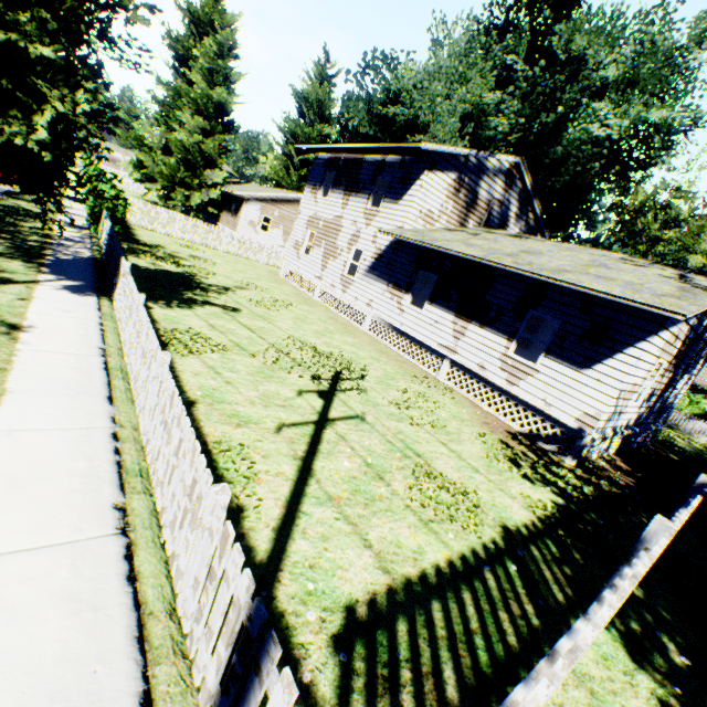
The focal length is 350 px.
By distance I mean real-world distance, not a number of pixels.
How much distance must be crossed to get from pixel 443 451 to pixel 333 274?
13638mm

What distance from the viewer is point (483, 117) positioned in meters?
28.8

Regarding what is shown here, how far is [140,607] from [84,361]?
452cm

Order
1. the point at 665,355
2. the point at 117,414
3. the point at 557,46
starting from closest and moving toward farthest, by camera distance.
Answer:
the point at 117,414 < the point at 665,355 < the point at 557,46

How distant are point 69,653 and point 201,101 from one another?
41.9m

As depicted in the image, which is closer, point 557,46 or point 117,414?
point 117,414

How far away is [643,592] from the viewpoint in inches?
223

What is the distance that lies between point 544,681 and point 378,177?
741 inches

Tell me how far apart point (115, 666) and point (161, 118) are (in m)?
53.1

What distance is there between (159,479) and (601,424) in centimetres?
1075

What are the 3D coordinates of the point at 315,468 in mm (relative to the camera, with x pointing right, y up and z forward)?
(-603, -1828, 5598)

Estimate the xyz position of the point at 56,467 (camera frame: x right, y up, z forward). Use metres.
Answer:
(-3.20, -1.23, 3.81)

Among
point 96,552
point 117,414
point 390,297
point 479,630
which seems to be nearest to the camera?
point 96,552

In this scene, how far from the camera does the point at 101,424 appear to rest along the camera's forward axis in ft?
15.3

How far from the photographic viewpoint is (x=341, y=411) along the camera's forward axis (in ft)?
26.0

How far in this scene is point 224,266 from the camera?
66.1ft

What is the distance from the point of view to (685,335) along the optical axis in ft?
35.7

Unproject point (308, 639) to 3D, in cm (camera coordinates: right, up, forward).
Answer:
(-41, -259, 321)

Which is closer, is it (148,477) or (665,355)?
(148,477)

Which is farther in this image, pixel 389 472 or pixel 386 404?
pixel 386 404

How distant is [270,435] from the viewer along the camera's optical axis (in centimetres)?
601

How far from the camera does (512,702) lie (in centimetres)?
166

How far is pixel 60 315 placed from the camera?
714cm
